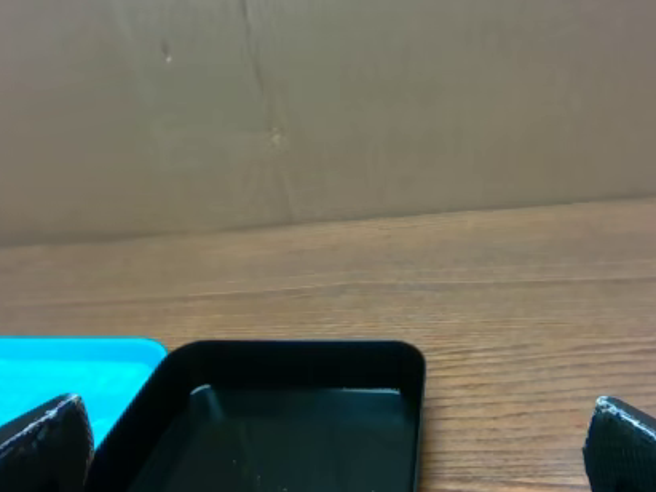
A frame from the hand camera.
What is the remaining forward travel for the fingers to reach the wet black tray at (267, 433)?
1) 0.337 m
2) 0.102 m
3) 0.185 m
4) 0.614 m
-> 3) 0.185 m
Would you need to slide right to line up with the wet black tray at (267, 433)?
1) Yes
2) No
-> 2) No
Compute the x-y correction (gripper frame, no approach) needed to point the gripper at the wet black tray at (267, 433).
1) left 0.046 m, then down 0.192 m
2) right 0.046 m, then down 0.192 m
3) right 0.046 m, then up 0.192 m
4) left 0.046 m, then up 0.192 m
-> 1) left 0.046 m, then down 0.192 m
